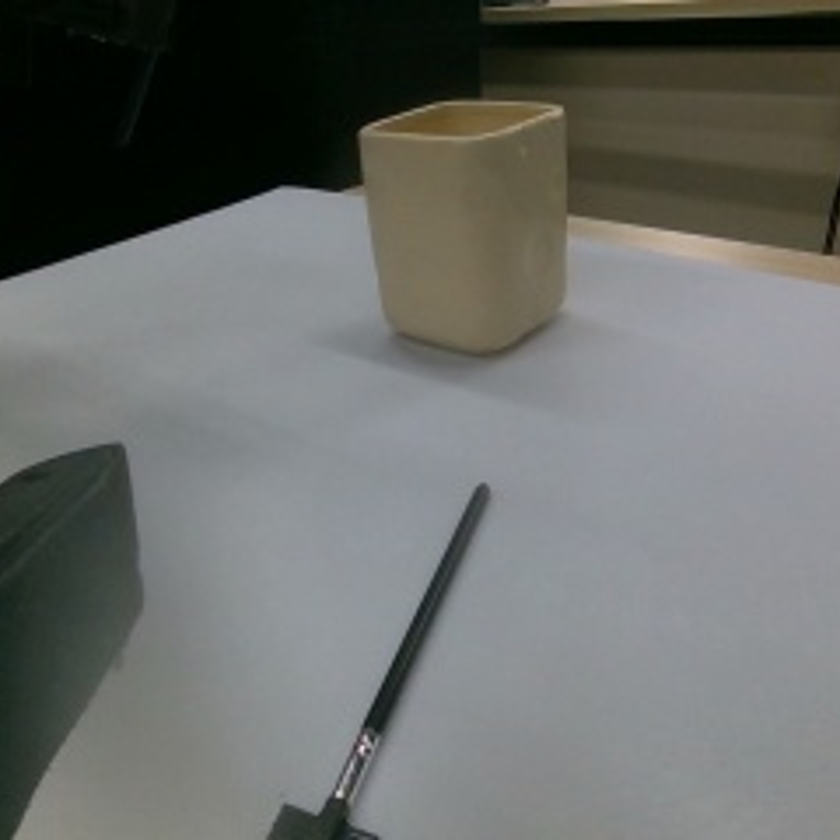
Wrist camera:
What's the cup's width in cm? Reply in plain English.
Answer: About 9.7 cm across.
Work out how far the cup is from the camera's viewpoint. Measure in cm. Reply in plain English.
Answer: 33.2 cm or so.
